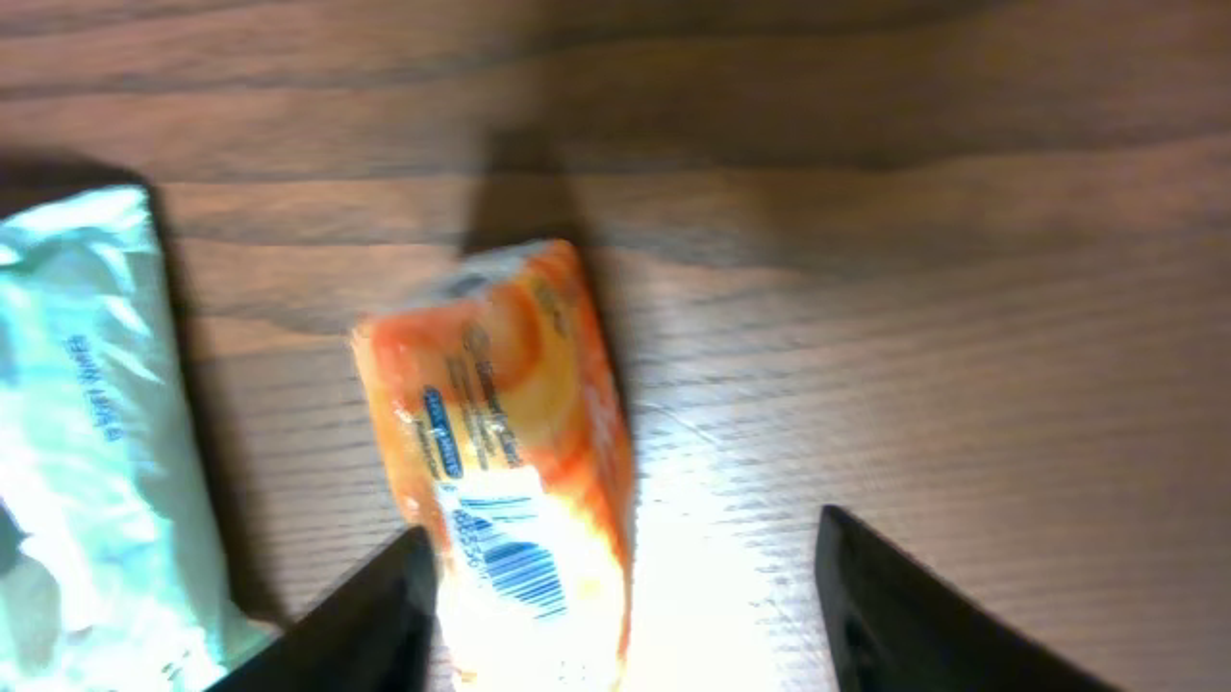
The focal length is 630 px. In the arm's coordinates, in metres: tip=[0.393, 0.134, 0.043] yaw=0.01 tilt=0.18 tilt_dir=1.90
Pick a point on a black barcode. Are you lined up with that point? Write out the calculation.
Black barcode: at (520, 564)
Going straight down, the gripper lands at: (610, 554)
Error right in the picture ≈ -0.013 m
Error up in the picture ≈ 0.001 m
Picture right, in the arm's axes = (cos(yaw), sin(yaw)) = (cos(0.01), sin(0.01)) = (1.000, 0.010)
Picture up, in the arm's axes = (-sin(yaw), cos(yaw)) = (-0.010, 1.000)
Move = error right × picture right + error up × picture up = -0.013 × (1.000, 0.010) + 0.001 × (-0.010, 1.000) = (-0.013, 0.001) m
New position = tip + move = (0.393, 0.134) + (-0.013, 0.001) = (0.380, 0.135) m
Distance to move = √((-0.013)² + 0.001²) = 0.013 m
Lined up (within 0.02 m)? 0.013 < 0.02, so yes
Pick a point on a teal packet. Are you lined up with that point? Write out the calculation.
Teal packet: at (122, 621)
Going straight down, the gripper lands at: (610, 554)
Error right in the picture ≈ -0.100 m
Error up in the picture ≈ -0.030 m
Picture right, in the arm's axes = (cos(yaw), sin(yaw)) = (cos(0.01), sin(0.01)) = (1.000, 0.010)
Picture up, in the arm's axes = (-sin(yaw), cos(yaw)) = (-0.010, 1.000)
Move = error right × picture right + error up × picture up = -0.100 × (1.000, 0.010) + (-0.030) × (-0.010, 1.000) = (-0.100, -0.031) m
New position = tip + move = (0.393, 0.134) + (-0.100, -0.031) = (0.293, 0.103) m
Distance to move = √((-0.100)² + (-0.031)²) = 0.105 m
Lined up (within 0.02 m)? 0.105 ≥ 0.02, so no
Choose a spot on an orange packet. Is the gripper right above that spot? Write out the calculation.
Orange packet: at (485, 368)
Going straight down, the gripper lands at: (610, 554)
Error right in the picture ≈ -0.017 m
Error up in the picture ≈ 0.032 m
Picture right, in the arm's axes = (cos(yaw), sin(yaw)) = (cos(0.01), sin(0.01)) = (1.000, 0.010)
Picture up, in the arm's axes = (-sin(yaw), cos(yaw)) = (-0.010, 1.000)
Move = error right × picture right + error up × picture up = -0.017 × (1.000, 0.010) + 0.032 × (-0.010, 1.000) = (-0.017, 0.032) m
New position = tip + move = (0.393, 0.134) + (-0.017, 0.032) = (0.376, 0.166) m
Distance to move = √((-0.017)² + 0.032²) = 0.036 m
Lined up (within 0.02 m)? 0.036 ≥ 0.02, so no
